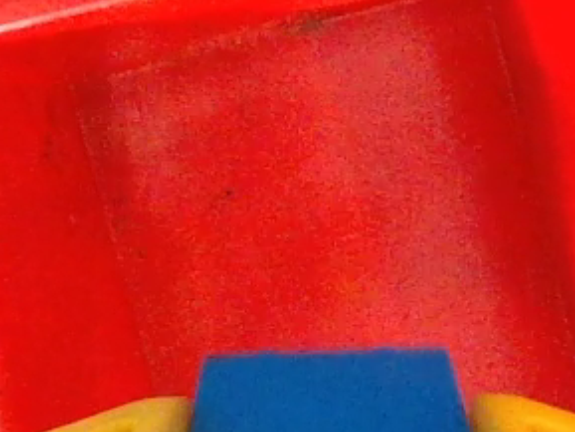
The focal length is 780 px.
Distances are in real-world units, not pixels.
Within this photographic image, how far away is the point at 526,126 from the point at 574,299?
0.040 meters

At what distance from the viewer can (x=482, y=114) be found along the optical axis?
0.175 m

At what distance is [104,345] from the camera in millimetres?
154

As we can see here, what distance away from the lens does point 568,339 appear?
0.594 feet

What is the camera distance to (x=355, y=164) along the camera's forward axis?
0.178 meters

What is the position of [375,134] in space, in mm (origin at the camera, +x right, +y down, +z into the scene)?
(20, -19, 177)

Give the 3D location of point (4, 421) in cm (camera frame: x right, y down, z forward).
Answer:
(-3.6, 2.6, 10.4)

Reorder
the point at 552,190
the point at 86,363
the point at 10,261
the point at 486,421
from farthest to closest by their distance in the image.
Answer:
the point at 552,190 → the point at 86,363 → the point at 10,261 → the point at 486,421

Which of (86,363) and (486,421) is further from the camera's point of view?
(86,363)

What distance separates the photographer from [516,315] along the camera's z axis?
18.2 cm

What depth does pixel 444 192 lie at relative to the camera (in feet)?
0.586

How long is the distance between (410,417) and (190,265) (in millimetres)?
102

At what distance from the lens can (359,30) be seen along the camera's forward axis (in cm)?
17.4

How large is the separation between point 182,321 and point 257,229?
0.088ft

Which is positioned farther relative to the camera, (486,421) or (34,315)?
(34,315)

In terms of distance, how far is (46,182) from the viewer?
0.461ft

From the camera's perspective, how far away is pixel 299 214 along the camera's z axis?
17.9 cm

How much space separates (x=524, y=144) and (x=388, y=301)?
0.047 m

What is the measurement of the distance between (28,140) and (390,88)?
8.1cm

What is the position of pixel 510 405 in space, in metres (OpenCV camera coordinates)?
(0.024, 0.020, 0.086)

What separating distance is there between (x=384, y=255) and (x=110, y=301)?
0.202 feet

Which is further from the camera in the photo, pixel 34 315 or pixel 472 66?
pixel 472 66

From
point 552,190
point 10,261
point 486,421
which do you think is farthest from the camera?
point 552,190
